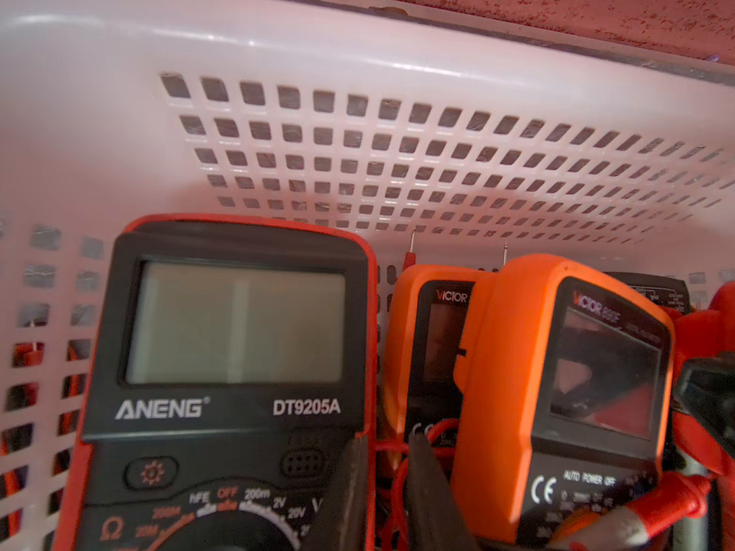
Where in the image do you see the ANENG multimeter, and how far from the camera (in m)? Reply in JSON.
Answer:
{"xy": [233, 383], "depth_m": 0.101}

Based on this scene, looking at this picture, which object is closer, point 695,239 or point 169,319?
point 169,319

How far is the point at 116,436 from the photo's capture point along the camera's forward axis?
0.092m

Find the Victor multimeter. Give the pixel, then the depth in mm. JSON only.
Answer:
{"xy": [563, 408], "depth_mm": 93}

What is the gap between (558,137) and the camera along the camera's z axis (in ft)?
0.377

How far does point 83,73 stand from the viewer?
0.303 ft

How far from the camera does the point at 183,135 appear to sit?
114 mm

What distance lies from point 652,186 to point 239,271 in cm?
18.2

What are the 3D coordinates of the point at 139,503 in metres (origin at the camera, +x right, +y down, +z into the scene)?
(-0.060, 0.057, 0.089)

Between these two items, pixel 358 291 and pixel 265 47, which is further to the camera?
pixel 358 291

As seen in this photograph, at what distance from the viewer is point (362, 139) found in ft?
0.384

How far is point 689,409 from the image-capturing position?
10.0cm

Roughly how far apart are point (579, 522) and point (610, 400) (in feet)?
0.118

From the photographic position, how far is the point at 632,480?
0.099 meters

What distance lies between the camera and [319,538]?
0.202 feet

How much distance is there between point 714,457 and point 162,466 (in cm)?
17.7

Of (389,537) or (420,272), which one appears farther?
(420,272)

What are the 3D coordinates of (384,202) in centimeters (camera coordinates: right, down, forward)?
(0.9, -3.3, 15.2)

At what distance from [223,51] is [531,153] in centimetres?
10.9
